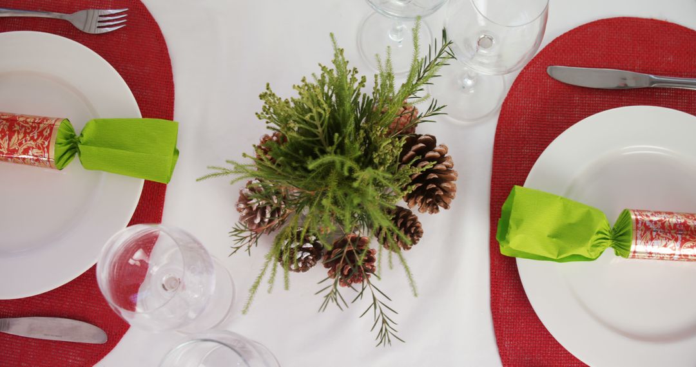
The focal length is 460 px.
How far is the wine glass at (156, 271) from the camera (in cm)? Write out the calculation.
Opposite edges: (96, 278), (231, 278)
True size ≈ 18.8 cm
Size in the image = 231 - 96 = 135 px
Depth = focal length × true size / size in the image = 460 × 18.8 / 135 = 64.1 cm
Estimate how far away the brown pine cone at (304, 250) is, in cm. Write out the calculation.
Opposite edges: (313, 234), (290, 271)
True size ≈ 6.2 cm
Size in the image = √((313 - 290)² + (271 - 234)²) = 44 px
Depth = focal length × true size / size in the image = 460 × 6.2 / 44 = 64.8 cm
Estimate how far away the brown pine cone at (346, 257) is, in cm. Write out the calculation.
Opposite edges: (323, 260), (376, 260)
True size ≈ 7.3 cm
Size in the image = 376 - 323 = 53 px
Depth = focal length × true size / size in the image = 460 × 7.3 / 53 = 63.4 cm
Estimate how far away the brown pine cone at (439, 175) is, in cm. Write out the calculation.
Opposite edges: (429, 134), (429, 213)
True size ≈ 10.6 cm
Size in the image = 213 - 134 = 79 px
Depth = focal length × true size / size in the image = 460 × 10.6 / 79 = 61.7 cm
